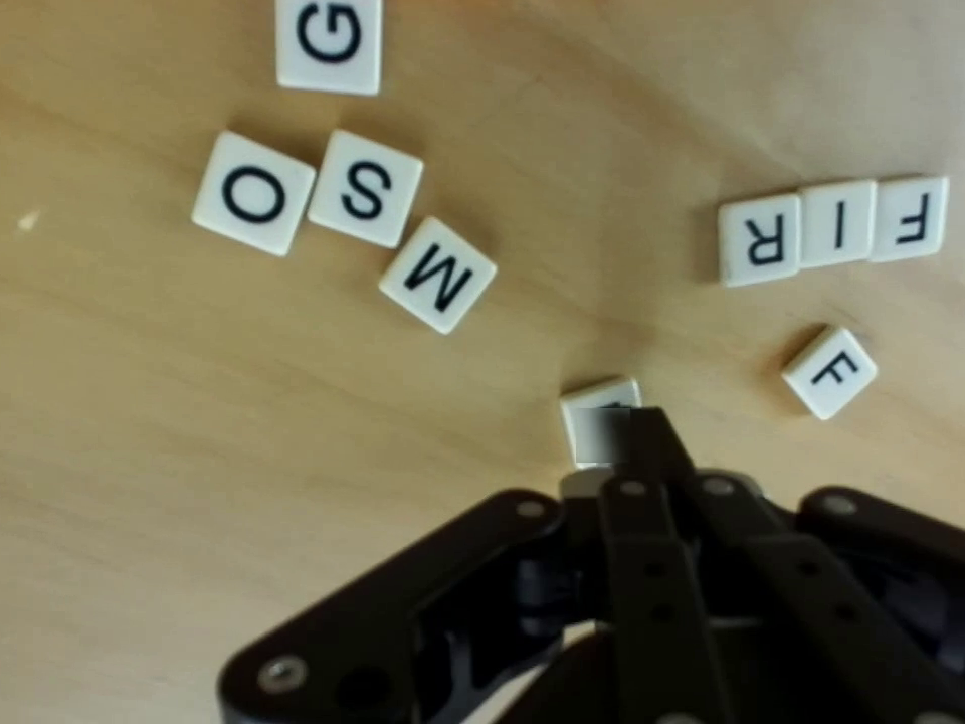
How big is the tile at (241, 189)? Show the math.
Actual span ≈ 1.9 cm
Edges: (205, 175), (302, 212)
Apparent span = √((302 − 205)² + (212 − 175)²) = 104 px
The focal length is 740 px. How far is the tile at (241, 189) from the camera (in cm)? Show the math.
Distance from the camera = focal length × actual span / apparent span = 740 × 1.9 / 104 = 13.5 cm
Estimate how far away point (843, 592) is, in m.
0.093
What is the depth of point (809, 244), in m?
0.171
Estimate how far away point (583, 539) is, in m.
0.123
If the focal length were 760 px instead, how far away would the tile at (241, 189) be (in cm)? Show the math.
Distance from the camera = focal length × actual span / apparent span = 760 × 1.9 / 104 = 13.9 cm
